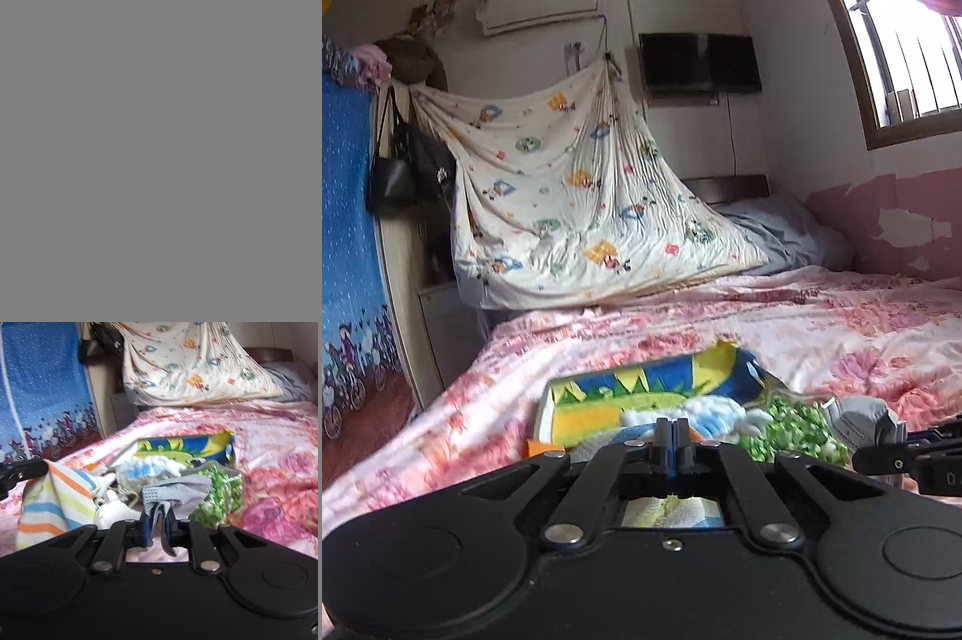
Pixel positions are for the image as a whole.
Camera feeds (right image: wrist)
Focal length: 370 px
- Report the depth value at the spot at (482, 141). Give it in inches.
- Approx. 64 inches.
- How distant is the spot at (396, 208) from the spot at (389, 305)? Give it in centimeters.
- Approx. 43 centimeters.
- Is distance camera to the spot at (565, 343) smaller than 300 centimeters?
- Yes.
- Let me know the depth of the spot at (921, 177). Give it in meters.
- Approx. 1.00 meters.
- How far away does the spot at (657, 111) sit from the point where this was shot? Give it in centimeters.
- Approx. 201 centimeters.
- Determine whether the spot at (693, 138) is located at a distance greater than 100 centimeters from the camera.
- Yes.
